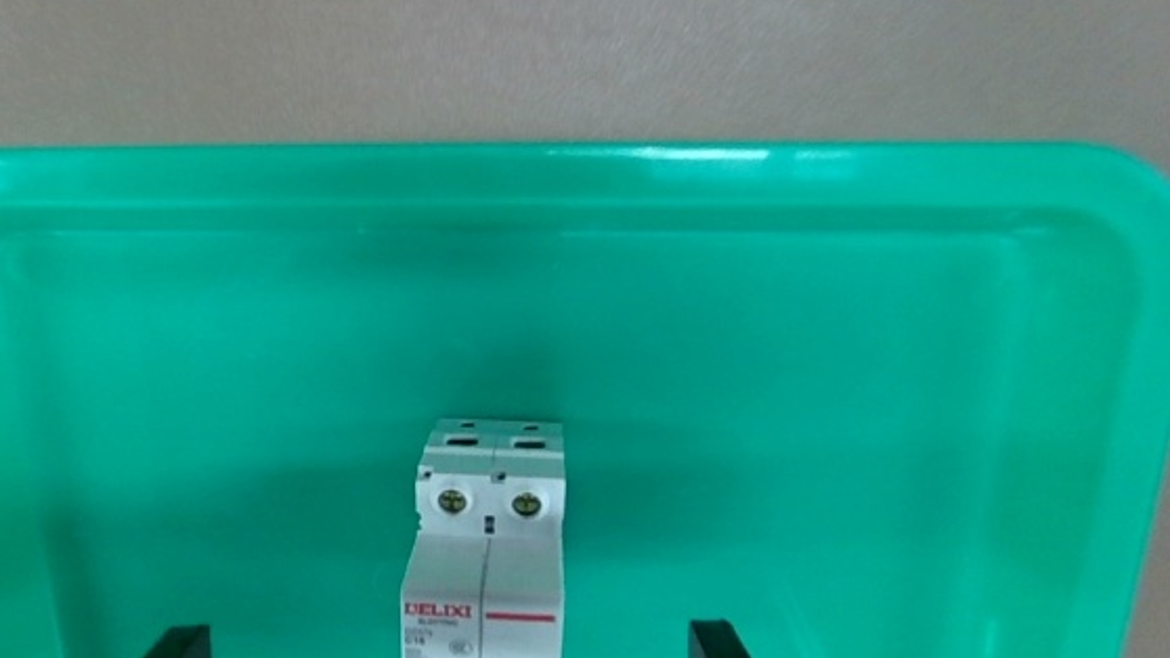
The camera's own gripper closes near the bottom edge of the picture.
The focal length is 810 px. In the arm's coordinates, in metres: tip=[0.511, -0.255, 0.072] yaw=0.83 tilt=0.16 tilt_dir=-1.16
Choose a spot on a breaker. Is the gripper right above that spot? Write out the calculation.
Breaker: at (489, 589)
Going straight down, the gripper lands at: (457, 604)
Offset right in the image: about 0.006 m
Offset up in the image: about 0.002 m
Image right, in the arm's axes = (cos(yaw), sin(yaw)) = (cos(0.83), sin(0.83)) = (0.675, 0.738)
Image up, in the arm's axes = (-sin(yaw), cos(yaw)) = (-0.738, 0.675)
Move = offset right * image right + offset up * image up = 0.006 * (0.675, 0.738) + 0.002 * (-0.738, 0.675) = (0.003, 0.006) m
Target = tip + move = (0.511, -0.255) + (0.003, 0.006) = (0.514, -0.249) m
Distance to move = sqrt(0.003^2 + 0.006^2) = 0.007 m
Lined up (within 0.02 m)? 0.007 < 0.02, so yes
